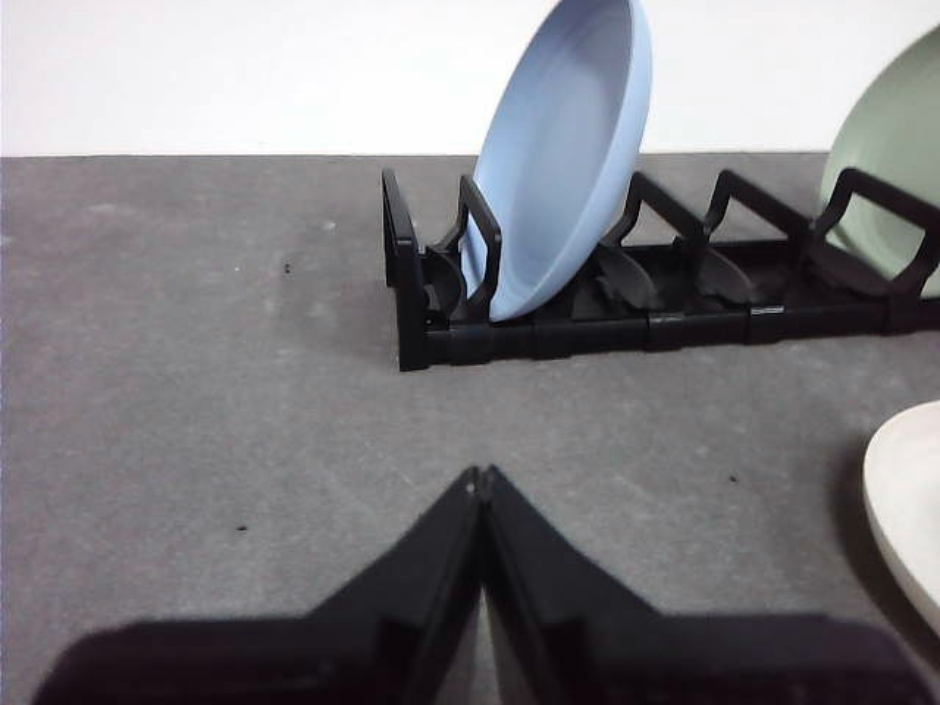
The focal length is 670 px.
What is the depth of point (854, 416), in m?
0.361
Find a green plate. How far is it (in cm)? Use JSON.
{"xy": [889, 138], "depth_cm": 51.0}
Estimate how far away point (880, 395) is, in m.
0.379
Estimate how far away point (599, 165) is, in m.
0.314
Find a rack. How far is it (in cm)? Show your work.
Position in the image: (787, 287)
Edge pixels: (660, 187), (660, 350)
Size in the image = 350 - 187 = 163 px
Actual size ≈ 10.5 cm
Depth = focal length * actual size / size in the image = 670 * 10.5 / 163 = 43.2 cm
